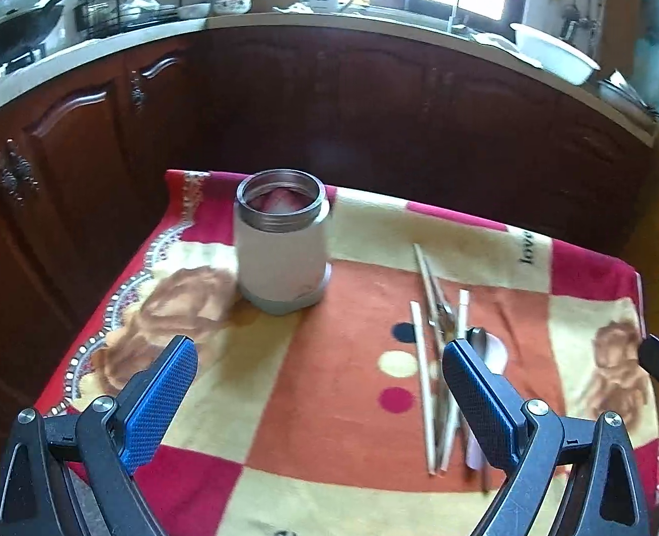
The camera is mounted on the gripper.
(1) Is the white steel-rimmed canister @ <281, 243> more distant from the camera than 10 cm? Yes or no?
Solution: Yes
(2) I wonder if the surface at <319, 497> is further away from the camera than the surface at <435, 268>. Yes or no?
Solution: No
(3) I want to know how far the surface at <162, 381> is from the camera. Reply in plain English.
Solution: Its depth is about 8.6 cm.
(4) depth check: the surface at <459, 196> vs the surface at <488, 404>, which is farther
Reply in plain English.
Solution: It's the surface at <459, 196>.
(5) What depth does the camera see the surface at <348, 116> at? Reply in plain English.
Solution: Its depth is about 94.9 cm.
(6) Depth reading at the surface at <527, 100>? Reply in plain English.
Solution: Around 73.4 cm.
(7) What's the spatial distance between the surface at <459, 196> and the surface at <527, 100>? Reply in plain English.
Solution: It's about 44.0 cm.
